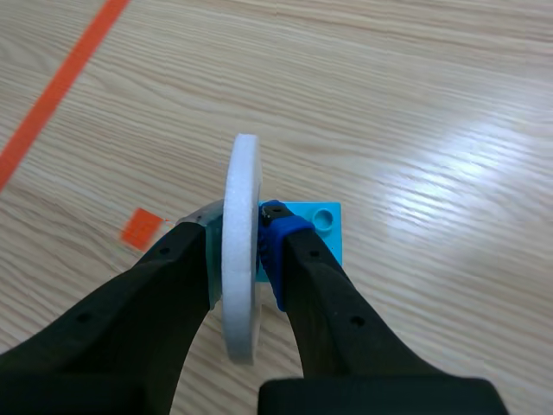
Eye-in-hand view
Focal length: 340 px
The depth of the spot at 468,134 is 0.17 m.
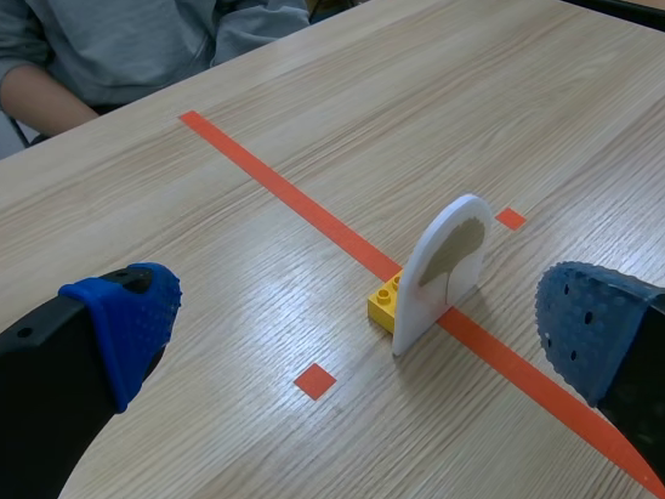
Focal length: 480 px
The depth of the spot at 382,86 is 0.54 m.
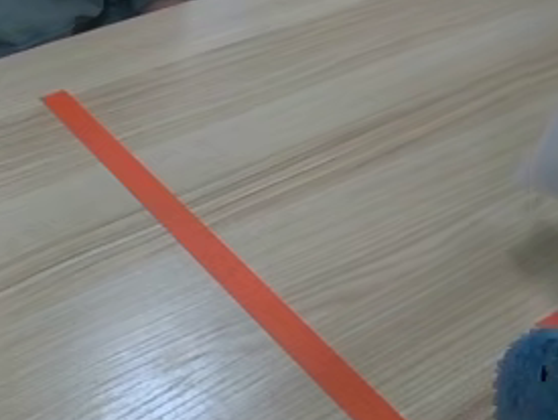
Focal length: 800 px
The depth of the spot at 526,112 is 0.57 m.
